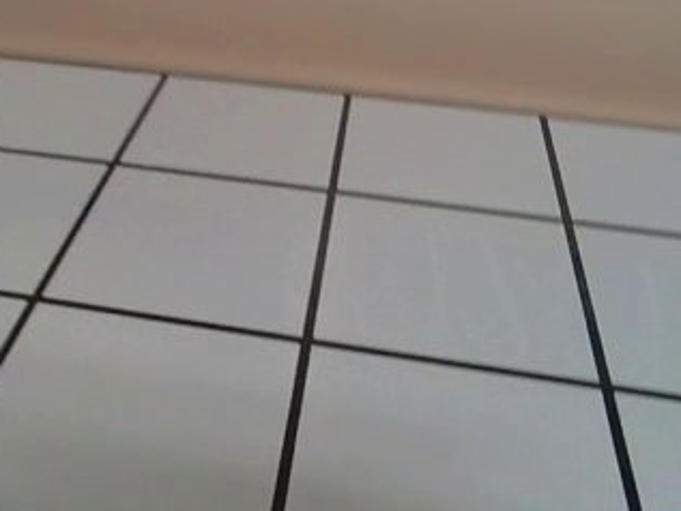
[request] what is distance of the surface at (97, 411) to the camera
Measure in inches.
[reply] It's about 10.1 in away.
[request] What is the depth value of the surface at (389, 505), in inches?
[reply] 9.6 in or so.
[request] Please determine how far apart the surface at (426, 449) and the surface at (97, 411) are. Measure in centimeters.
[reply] Around 10.1 cm, point to point.
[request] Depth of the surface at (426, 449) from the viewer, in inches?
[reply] The surface at (426, 449) sits about 10.4 in away.
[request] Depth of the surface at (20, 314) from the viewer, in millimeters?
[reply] 289 mm.
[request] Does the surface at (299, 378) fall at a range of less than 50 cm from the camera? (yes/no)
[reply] yes
